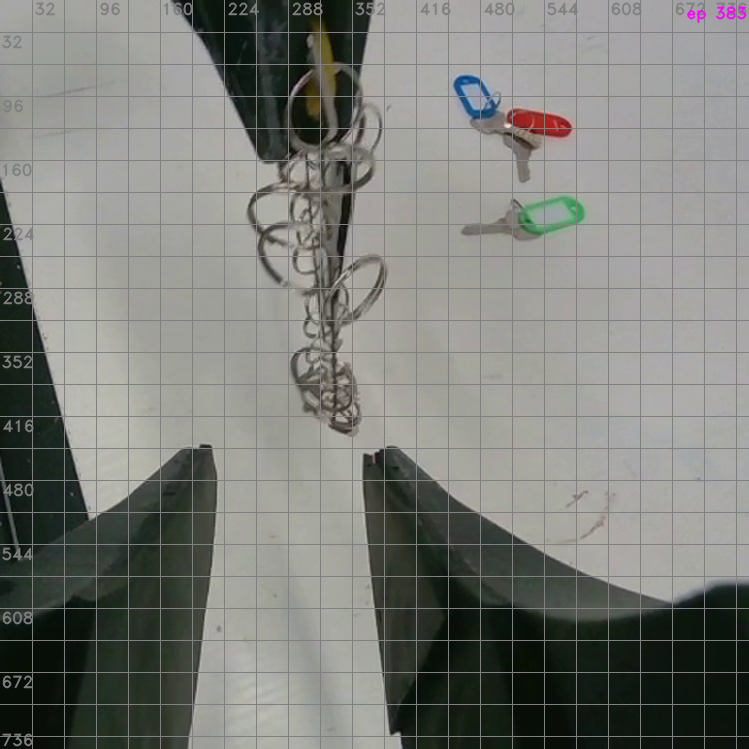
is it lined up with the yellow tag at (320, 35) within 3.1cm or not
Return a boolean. False
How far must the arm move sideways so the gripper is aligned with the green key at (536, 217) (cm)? 15.7 to the right
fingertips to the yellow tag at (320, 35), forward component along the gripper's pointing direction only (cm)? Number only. 5.3
